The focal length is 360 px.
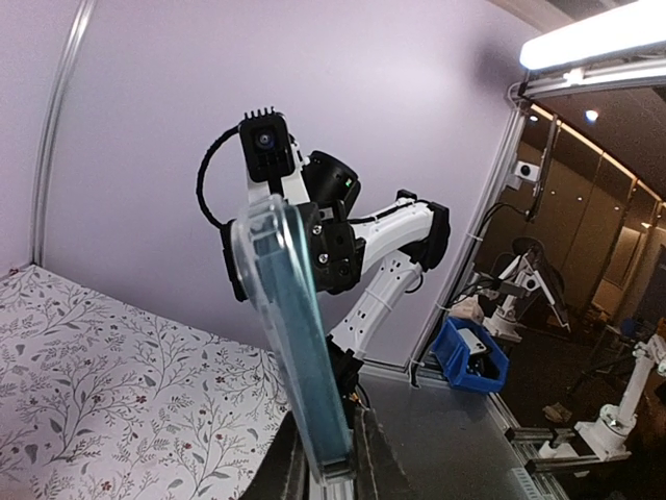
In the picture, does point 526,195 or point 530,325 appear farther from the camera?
point 530,325

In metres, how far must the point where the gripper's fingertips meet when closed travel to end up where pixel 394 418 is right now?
0.66

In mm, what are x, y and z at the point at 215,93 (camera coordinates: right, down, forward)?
(-233, -311, 659)

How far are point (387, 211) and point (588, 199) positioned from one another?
4.12 m

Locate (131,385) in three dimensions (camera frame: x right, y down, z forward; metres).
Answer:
(-0.331, 0.236, 0.499)

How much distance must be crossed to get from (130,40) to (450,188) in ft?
2.58

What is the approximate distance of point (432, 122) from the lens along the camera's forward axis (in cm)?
70.0

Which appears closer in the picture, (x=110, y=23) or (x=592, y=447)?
(x=110, y=23)

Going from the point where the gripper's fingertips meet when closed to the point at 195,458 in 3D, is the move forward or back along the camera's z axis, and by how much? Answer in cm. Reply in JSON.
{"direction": "forward", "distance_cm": 32.6}

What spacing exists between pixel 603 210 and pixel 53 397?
482.8 cm

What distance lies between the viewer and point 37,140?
2.014ft

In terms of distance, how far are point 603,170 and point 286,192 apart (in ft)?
14.77

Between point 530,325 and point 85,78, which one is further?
point 530,325

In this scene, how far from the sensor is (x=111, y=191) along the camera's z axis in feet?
2.28

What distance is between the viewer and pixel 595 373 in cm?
255.8

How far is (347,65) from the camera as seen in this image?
66.0 centimetres

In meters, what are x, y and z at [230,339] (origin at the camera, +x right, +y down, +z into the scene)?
(-0.234, 0.222, 0.798)

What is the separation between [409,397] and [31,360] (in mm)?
773

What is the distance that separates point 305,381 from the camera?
0.234ft

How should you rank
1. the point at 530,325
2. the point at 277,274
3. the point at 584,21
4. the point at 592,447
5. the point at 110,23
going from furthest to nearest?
the point at 530,325, the point at 592,447, the point at 110,23, the point at 584,21, the point at 277,274

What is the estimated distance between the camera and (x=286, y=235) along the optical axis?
0.07m

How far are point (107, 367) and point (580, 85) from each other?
3.086ft

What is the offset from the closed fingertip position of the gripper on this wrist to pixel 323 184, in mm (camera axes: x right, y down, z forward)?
(-7, -110, 250)

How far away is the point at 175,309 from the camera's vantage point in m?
0.77

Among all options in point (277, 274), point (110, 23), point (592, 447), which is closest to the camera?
point (277, 274)

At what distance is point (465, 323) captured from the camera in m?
0.99

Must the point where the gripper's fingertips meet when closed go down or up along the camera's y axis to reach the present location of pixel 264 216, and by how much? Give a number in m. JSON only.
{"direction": "up", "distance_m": 0.058}
